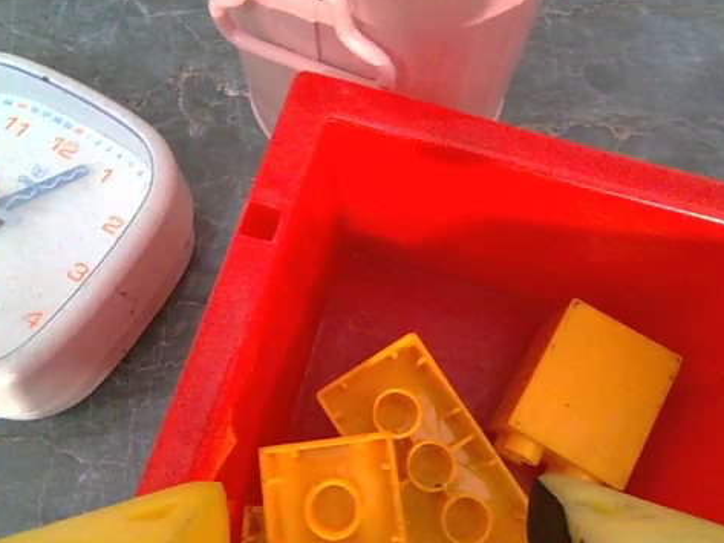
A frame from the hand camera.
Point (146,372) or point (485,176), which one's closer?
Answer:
point (485,176)
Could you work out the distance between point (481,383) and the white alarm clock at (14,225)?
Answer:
13.9 cm
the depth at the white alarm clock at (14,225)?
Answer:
16.3 cm
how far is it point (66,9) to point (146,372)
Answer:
14.2 cm
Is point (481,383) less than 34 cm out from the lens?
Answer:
yes
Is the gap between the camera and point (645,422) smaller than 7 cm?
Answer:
no
